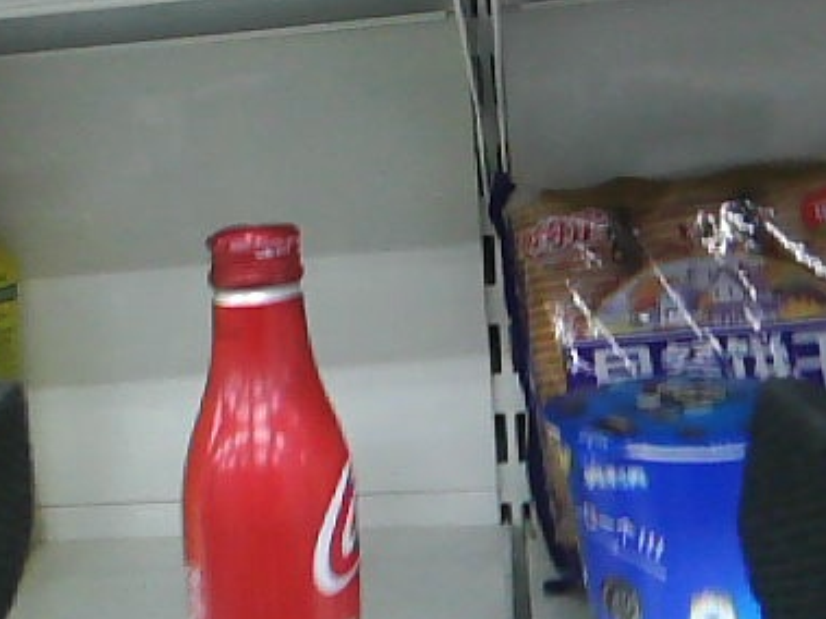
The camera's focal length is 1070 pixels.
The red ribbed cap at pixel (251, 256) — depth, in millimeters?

318 mm

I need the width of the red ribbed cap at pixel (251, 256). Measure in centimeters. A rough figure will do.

3 cm

